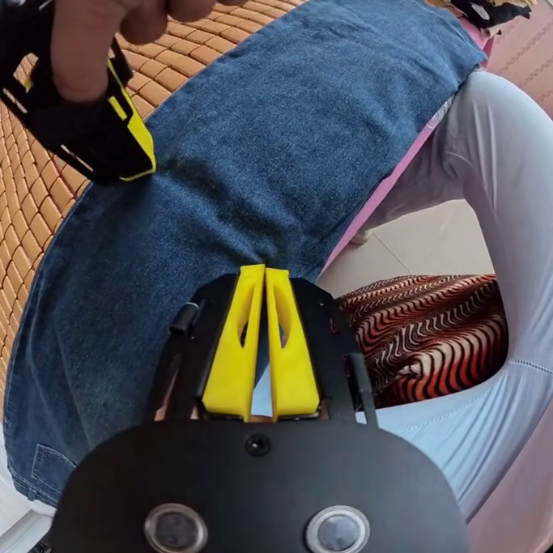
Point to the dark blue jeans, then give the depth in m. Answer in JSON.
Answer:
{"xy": [264, 128], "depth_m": 0.177}

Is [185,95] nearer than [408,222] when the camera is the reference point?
Yes

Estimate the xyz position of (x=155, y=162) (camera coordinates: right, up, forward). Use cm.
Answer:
(-10.7, 10.0, 17.0)

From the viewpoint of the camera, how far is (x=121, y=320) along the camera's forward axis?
166 mm

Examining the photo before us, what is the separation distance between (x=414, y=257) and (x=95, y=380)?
0.975 m

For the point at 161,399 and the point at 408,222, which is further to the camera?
the point at 408,222

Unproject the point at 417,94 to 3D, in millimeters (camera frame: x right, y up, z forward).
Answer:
(174, 218, 192)

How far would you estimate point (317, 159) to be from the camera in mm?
184

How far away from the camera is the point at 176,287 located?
0.573ft

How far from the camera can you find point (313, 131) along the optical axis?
0.598 feet

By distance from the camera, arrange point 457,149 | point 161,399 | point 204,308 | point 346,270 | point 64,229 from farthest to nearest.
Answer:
point 346,270 > point 457,149 > point 64,229 > point 204,308 > point 161,399

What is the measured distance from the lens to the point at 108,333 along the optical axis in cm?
16.3

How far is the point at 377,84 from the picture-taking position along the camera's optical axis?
7.36 inches

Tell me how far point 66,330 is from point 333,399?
23.3 cm

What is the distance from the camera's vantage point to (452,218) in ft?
2.742

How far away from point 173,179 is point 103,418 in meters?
0.236

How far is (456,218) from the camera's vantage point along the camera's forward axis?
837 mm

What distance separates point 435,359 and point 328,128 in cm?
27.3
